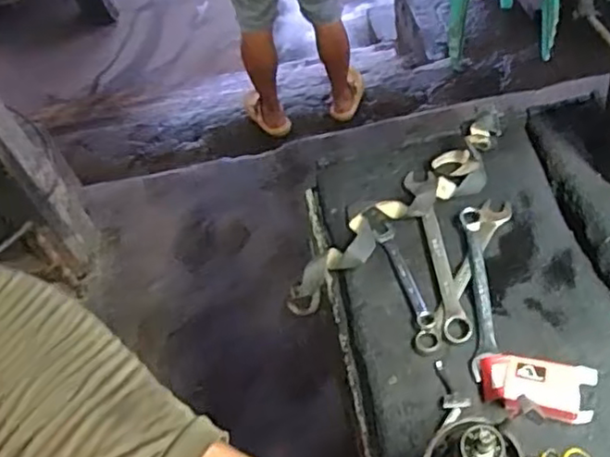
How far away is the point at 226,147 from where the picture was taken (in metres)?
2.50

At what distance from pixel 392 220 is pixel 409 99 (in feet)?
6.30

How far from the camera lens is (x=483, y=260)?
2.222ft

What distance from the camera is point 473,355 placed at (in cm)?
62.8

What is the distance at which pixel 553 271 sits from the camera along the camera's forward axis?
663 mm

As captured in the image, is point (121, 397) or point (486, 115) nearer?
point (121, 397)

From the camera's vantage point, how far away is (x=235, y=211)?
1.94m

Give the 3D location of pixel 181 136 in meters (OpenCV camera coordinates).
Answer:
(-0.452, -0.366, 2.596)

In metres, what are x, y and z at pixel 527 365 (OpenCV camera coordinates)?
(0.204, 0.126, 0.570)

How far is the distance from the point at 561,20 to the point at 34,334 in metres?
2.61

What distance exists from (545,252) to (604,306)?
89 millimetres

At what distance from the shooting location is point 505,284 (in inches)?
26.43

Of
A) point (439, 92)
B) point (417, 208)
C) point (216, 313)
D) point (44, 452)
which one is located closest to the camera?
point (44, 452)

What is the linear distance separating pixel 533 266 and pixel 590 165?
16.6 centimetres

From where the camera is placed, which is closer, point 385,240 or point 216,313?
point 385,240

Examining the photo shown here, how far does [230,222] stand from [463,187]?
4.070ft

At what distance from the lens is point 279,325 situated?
5.696ft

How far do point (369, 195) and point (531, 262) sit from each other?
0.692 feet

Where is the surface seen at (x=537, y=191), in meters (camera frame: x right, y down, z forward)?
(0.277, -0.044, 0.722)

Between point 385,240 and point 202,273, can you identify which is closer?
point 385,240

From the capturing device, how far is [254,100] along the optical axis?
8.494 feet

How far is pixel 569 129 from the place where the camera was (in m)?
0.78

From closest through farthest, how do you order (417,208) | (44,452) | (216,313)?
(44,452), (417,208), (216,313)
